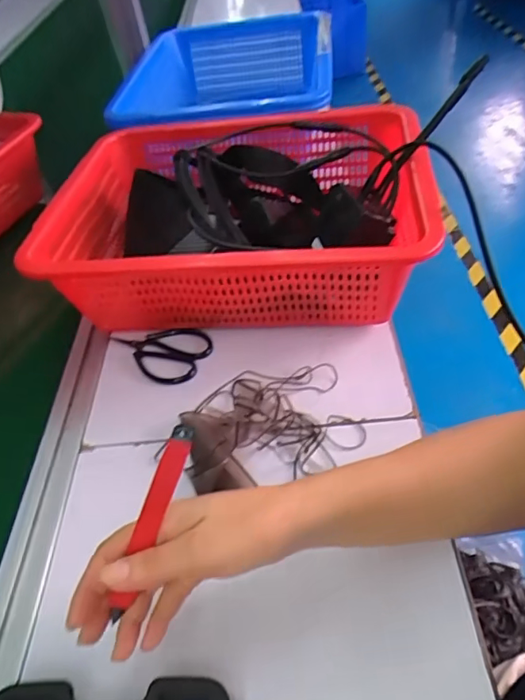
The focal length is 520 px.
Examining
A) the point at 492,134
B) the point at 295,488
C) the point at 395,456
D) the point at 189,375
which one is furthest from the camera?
the point at 492,134

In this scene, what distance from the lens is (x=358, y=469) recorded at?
33.0 centimetres

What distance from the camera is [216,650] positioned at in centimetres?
34.6

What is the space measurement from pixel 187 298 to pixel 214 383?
8.7 cm

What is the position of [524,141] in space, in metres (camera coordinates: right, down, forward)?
(1.047, -0.831, 2.081)

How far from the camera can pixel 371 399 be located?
18.39 inches

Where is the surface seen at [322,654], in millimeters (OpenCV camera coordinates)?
(40, 202, 347)

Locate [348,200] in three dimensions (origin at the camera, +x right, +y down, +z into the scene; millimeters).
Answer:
(90, -156, 543)

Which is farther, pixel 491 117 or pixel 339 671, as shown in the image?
pixel 491 117

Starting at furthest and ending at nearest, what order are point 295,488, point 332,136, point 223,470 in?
point 332,136 > point 223,470 > point 295,488

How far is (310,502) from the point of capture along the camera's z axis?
308mm

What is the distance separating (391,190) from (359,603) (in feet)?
1.290

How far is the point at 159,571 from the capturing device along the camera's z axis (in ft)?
0.930

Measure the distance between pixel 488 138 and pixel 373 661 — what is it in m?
2.194

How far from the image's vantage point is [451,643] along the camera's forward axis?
33.9 cm

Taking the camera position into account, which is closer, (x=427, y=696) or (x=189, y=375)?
(x=427, y=696)

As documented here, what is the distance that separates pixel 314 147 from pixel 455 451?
433 mm

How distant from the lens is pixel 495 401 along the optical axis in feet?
4.237

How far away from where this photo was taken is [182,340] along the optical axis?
1.801 ft

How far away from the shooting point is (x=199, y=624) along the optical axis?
350 mm

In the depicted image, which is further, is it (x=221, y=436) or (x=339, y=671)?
(x=221, y=436)

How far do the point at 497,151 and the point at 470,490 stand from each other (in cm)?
206.9

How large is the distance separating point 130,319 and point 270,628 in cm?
33.0
